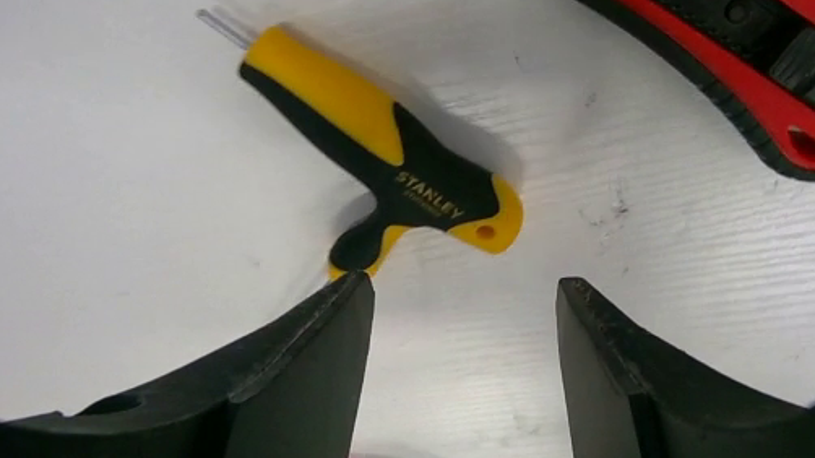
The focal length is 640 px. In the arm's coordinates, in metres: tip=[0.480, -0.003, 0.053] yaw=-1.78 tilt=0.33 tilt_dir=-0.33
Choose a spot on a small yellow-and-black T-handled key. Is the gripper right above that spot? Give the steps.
Small yellow-and-black T-handled key: pixel (422, 182)
Spot straight below the gripper: (463, 243)
Offset right in the picture ~ -0.010 m
Offset up in the picture ~ 0.019 m
Picture right, in the arm's axes = (cos(yaw), sin(yaw)) = (cos(-1.78), sin(-1.78)) = (-0.208, -0.978)
Picture up, in the arm's axes = (-sin(yaw), cos(yaw)) = (0.978, -0.208)
Move = offset right * picture right + offset up * picture up = -0.010 * (-0.208, -0.978) + 0.019 * (0.978, -0.208) = (0.021, 0.006) m
Goal = tip + move = (0.480, -0.003) + (0.021, 0.006) = (0.501, 0.003) m
Length of the move = sqrt(0.021**2 + 0.006**2) = 0.022 m
Lined up (within 0.02 m)? 0.022 >= 0.02, so no
